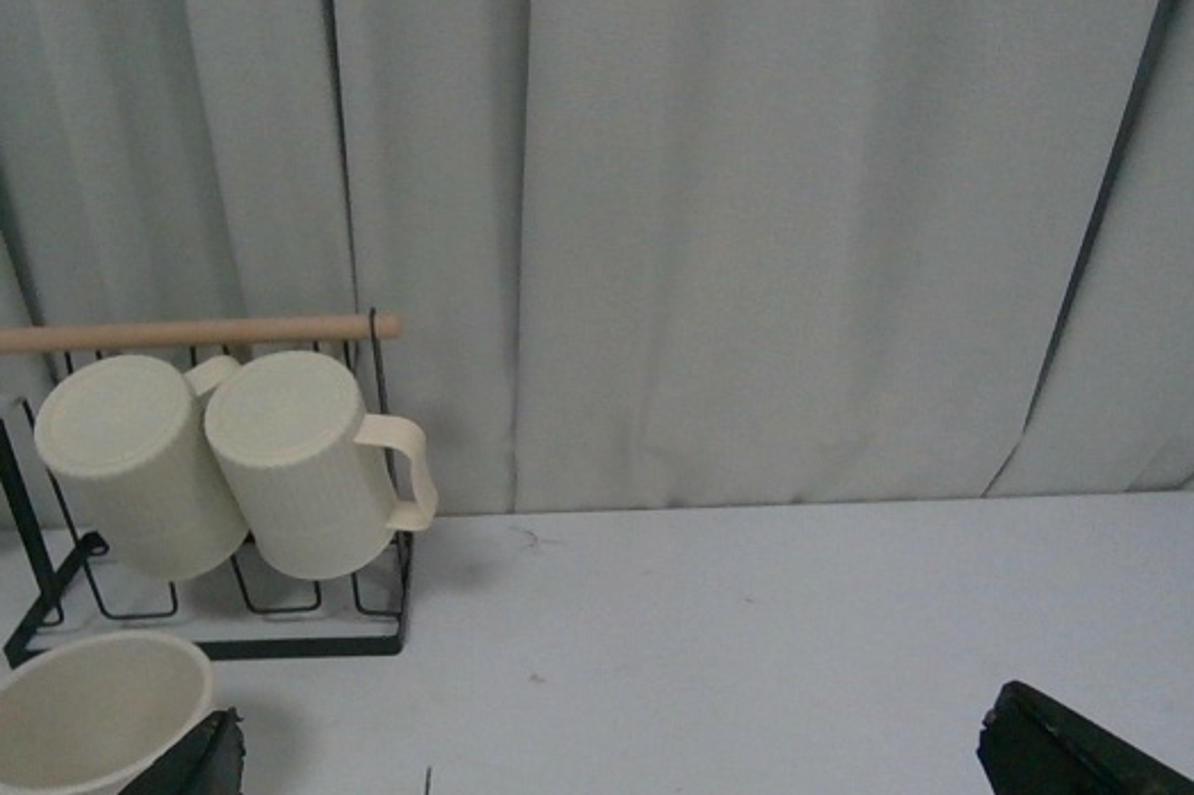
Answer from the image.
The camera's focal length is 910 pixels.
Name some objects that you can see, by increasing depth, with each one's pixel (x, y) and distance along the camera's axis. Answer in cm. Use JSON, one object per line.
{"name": "white mug", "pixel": [295, 440], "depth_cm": 41.3}
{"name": "white mug", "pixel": [124, 433], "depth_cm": 41.4}

